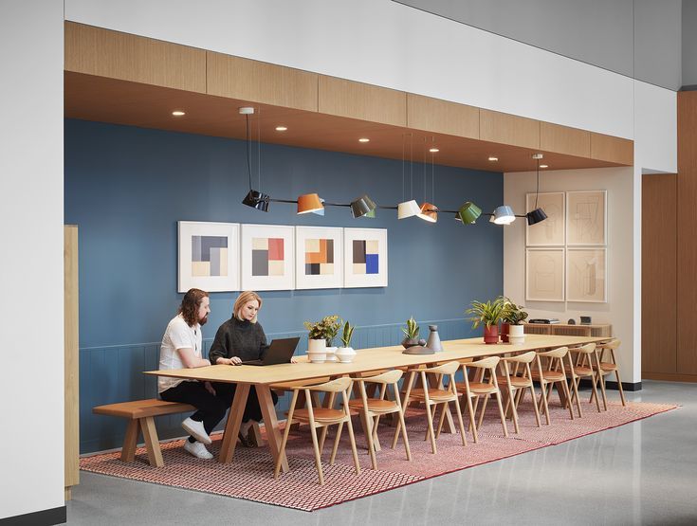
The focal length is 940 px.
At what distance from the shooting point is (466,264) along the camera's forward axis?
1236 cm

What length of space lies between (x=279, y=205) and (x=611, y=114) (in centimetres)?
460

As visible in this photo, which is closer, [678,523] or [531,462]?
[678,523]

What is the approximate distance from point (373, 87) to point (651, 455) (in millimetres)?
3885

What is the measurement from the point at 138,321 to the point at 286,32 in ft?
9.45

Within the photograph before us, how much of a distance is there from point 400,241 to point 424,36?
3.17 meters

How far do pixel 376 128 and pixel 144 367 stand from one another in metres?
2.99

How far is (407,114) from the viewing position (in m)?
8.48

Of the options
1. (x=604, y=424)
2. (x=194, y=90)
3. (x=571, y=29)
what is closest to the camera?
(x=194, y=90)

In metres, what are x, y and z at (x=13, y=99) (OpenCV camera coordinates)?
(-1.94, -0.95, 5.46)

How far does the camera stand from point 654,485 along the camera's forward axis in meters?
6.73

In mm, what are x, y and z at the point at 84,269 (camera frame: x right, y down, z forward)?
(-2225, 56, 7945)

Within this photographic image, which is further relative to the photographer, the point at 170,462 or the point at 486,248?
the point at 486,248

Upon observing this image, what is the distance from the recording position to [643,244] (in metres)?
12.9

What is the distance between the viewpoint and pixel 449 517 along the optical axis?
580 centimetres

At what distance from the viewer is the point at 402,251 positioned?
37.2ft

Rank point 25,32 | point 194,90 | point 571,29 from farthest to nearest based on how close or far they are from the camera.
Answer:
1. point 571,29
2. point 194,90
3. point 25,32

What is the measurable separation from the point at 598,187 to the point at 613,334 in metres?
1.90

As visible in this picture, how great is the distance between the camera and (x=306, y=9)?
7.57 m

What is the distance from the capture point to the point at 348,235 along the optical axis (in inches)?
413

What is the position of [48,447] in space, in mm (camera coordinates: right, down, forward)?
(-1789, 1104, 5621)

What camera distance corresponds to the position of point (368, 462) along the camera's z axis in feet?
24.3
